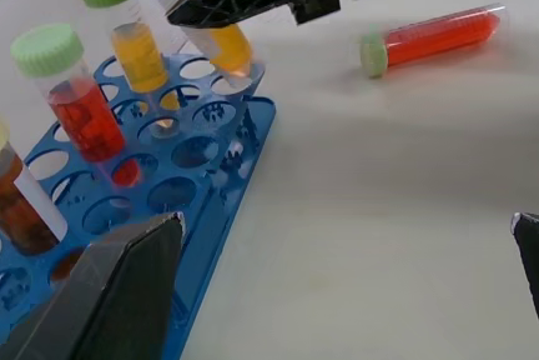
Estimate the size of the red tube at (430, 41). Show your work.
Real size ≈ 11.2 cm
Opposite edges: (361, 59), (498, 24)
Size in the image = √((498 − 361)² + (59 − 24)²) = 141 px
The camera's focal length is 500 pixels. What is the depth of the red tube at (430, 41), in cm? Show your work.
Depth = focal length × real size / size in the image = 500 × 11.2 / 141 = 39.7 cm
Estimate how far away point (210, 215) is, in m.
0.281
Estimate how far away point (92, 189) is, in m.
0.284
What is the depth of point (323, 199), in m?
0.319
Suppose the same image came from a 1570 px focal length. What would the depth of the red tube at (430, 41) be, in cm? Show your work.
Depth = focal length × real size / size in the image = 1570 × 11.2 / 141 = 124.7 cm
